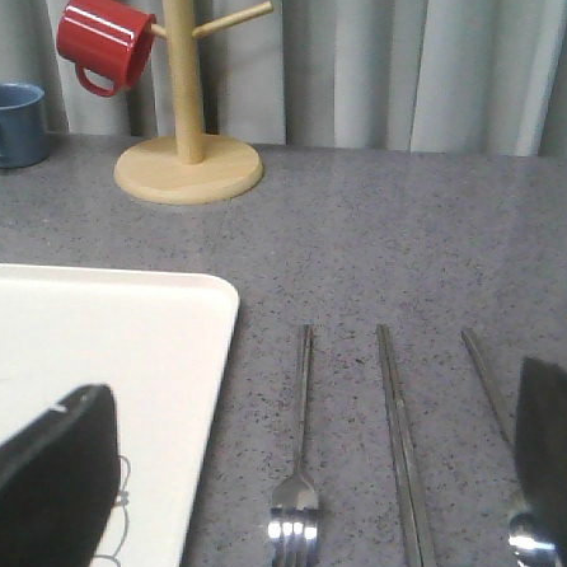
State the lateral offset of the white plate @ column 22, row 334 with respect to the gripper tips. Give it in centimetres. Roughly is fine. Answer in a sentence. The off-center distance of the white plate @ column 22, row 334 from the gripper centerline is 20cm left.
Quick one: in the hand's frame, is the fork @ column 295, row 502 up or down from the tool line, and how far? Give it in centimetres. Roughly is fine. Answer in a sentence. The TCP, moving up or down in gripper coordinates to center on the fork @ column 295, row 502, needs to go 16cm down.
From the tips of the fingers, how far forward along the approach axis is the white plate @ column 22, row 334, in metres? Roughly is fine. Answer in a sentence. In the gripper's forward direction, the gap from the tips to the white plate @ column 22, row 334 measures 0.28m.
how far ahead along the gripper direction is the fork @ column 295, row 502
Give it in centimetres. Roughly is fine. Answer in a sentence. The approach-axis offset between the TCP and the fork @ column 295, row 502 is 16cm.
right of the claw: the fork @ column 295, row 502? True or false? False.
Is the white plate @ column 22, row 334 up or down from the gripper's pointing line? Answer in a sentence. In the gripper's frame, pointing straight at the white plate @ column 22, row 334 requires the gripper to move down.
